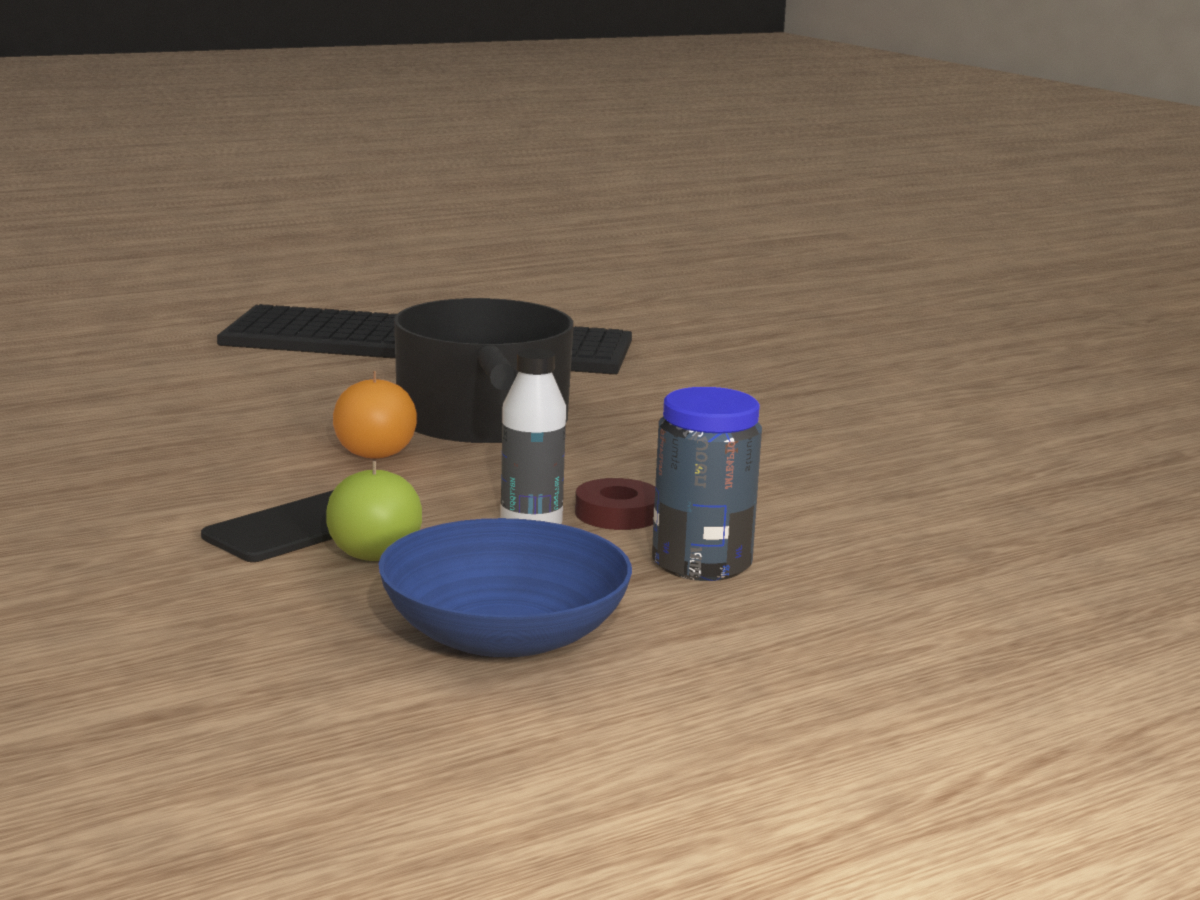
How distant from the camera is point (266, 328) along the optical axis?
1921 millimetres

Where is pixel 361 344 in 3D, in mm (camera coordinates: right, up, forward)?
(-254, 112, 1889)

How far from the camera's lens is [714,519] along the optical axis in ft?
4.378

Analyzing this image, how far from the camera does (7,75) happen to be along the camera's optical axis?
3.786 metres

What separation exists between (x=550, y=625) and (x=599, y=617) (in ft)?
0.142

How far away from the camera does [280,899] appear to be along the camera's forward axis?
0.936m

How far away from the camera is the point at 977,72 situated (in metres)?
4.483

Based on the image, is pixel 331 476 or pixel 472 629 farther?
pixel 331 476

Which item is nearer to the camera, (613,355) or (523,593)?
(523,593)

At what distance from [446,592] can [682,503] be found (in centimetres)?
19.0

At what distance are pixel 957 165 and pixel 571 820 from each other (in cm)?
235.5

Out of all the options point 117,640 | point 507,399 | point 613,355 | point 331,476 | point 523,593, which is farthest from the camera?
point 613,355

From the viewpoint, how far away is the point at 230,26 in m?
4.327

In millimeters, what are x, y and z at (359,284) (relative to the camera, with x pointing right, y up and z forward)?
(-296, 204, 2188)

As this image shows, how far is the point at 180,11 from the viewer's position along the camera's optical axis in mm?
4249

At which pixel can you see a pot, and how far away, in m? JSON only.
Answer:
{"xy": [457, 369], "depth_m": 1.618}

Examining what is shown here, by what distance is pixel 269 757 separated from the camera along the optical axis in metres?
1.077

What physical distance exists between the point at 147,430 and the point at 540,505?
1.404 feet
